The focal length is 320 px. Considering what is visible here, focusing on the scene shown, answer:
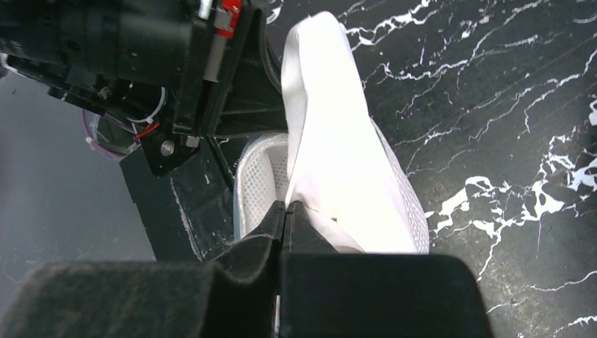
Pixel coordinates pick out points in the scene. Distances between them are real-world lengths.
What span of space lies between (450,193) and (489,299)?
0.302 ft

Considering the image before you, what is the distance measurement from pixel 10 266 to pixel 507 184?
62.7cm

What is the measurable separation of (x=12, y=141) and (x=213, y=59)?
52.9 cm

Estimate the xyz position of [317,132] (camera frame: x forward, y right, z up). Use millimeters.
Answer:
(163, 10, 19)

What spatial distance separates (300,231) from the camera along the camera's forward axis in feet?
0.33

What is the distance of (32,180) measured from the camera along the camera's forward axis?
47.2 centimetres

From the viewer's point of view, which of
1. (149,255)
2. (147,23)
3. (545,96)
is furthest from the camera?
(149,255)

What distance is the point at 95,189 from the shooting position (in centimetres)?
42.6

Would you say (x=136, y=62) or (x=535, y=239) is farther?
(x=535, y=239)

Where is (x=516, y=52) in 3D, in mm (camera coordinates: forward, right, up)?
(290, 203, 108)

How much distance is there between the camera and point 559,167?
260 mm

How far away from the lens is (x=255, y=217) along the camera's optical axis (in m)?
0.26

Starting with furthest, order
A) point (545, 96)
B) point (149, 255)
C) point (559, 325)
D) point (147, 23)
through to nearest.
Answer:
point (149, 255), point (545, 96), point (559, 325), point (147, 23)

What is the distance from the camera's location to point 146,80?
0.587 ft

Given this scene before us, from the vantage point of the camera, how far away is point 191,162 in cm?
38.6

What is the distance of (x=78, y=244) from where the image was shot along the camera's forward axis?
1.368ft

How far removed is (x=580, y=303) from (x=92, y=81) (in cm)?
45.2

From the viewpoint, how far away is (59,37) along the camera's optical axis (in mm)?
152

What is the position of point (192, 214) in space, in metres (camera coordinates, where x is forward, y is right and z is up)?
(0.371, -0.123, -0.052)

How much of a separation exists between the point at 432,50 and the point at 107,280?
13.70 inches

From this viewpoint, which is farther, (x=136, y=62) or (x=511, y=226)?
(x=511, y=226)

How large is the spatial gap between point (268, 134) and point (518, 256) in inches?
9.06

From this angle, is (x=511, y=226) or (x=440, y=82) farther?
(x=440, y=82)
